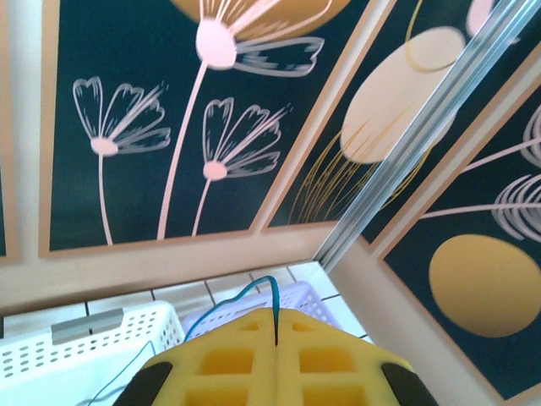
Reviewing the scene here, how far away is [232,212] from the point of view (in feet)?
1.806

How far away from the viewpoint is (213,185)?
0.484m

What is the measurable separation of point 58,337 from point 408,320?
0.618m

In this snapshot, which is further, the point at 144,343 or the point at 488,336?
the point at 488,336

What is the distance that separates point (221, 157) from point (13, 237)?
0.261 metres

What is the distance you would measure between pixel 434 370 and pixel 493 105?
1.642ft

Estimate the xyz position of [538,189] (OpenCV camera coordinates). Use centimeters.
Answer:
(41.3, -2.3, 50.6)

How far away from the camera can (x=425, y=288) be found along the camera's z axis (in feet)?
2.151

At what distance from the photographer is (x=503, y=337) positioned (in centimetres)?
55.4

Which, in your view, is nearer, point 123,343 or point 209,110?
point 209,110

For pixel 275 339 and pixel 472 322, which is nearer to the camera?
pixel 275 339

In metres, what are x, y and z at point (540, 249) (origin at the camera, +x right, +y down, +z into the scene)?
(0.419, 0.069, 0.510)

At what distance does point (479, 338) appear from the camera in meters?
0.582

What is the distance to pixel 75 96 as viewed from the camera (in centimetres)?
30.9

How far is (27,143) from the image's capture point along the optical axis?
31.8 centimetres

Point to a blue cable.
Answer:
(276, 296)

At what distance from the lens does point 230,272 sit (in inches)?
26.75

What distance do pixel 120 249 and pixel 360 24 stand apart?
1.450 feet
